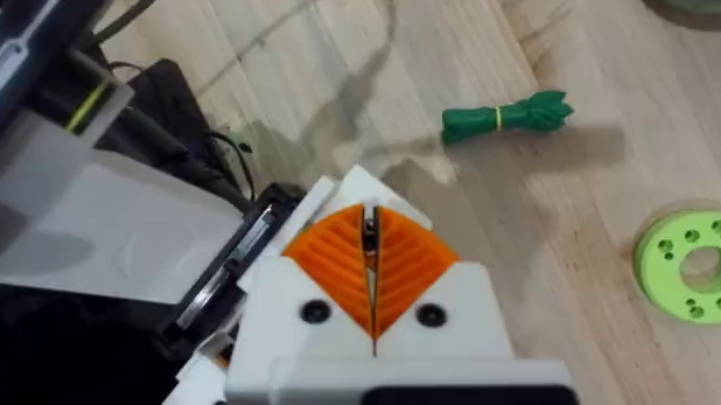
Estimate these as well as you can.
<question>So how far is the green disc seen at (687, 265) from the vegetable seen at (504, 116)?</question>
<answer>0.192 meters</answer>
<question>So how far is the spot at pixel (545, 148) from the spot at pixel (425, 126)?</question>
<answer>0.102 meters</answer>
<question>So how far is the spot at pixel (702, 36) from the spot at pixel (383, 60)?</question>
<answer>0.246 meters</answer>
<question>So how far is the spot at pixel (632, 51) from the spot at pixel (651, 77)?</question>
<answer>0.025 meters</answer>
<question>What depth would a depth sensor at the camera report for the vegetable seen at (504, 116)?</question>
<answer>0.336 meters</answer>
